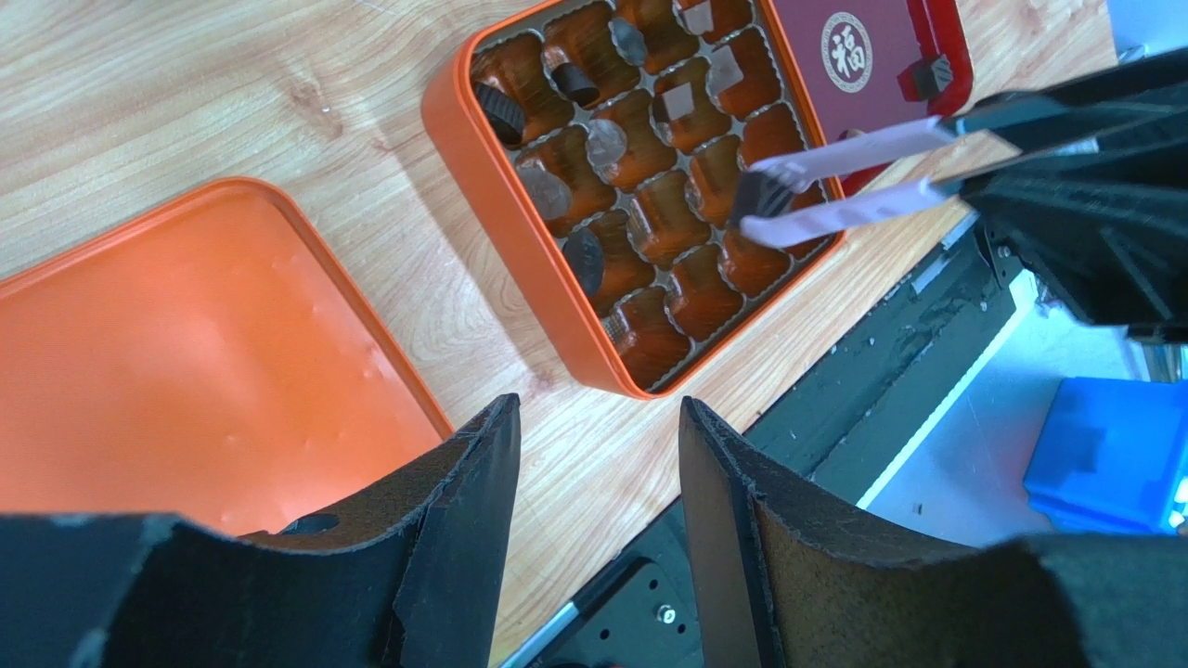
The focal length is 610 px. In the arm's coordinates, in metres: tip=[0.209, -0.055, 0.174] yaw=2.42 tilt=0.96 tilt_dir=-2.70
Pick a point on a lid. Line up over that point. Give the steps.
Lid: pixel (216, 397)
Spot straight below the gripper: (432, 369)
Offset right in the picture ≈ -0.091 m
Offset up in the picture ≈ -0.010 m
Picture right, in the arm's axes = (cos(yaw), sin(yaw)) = (cos(2.42), sin(2.42)) = (-0.751, 0.661)
Picture up, in the arm's axes = (-sin(yaw), cos(yaw)) = (-0.661, -0.751)
Move = offset right * picture right + offset up * picture up = -0.091 * (-0.751, 0.661) + (-0.010) * (-0.661, -0.751) = (0.075, -0.053) m
New position = tip + move = (0.209, -0.055) + (0.075, -0.053) = (0.284, -0.108) m
Length of the move = sqrt(0.075^2 + (-0.053)^2) = 0.092 m
Lined up before moving (within 0.02 m)? 0.092 >= 0.02, so no
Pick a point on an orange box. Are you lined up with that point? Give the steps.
Orange box: pixel (637, 330)
Spot straight below the gripper: (432, 369)
Offset right in the picture ≈ 0.113 m
Offset up in the picture ≈ 0.020 m
Picture right, in the arm's axes = (cos(yaw), sin(yaw)) = (cos(2.42), sin(2.42)) = (-0.751, 0.661)
Picture up, in the arm's axes = (-sin(yaw), cos(yaw)) = (-0.661, -0.751)
Move = offset right * picture right + offset up * picture up = 0.113 * (-0.751, 0.661) + 0.020 * (-0.661, -0.751) = (-0.098, 0.060) m
New position = tip + move = (0.209, -0.055) + (-0.098, 0.060) = (0.111, 0.005) m
Length of the move = sqrt((-0.098)^2 + 0.060^2) = 0.115 m
Lined up (within 0.02 m)? 0.115 >= 0.02, so no
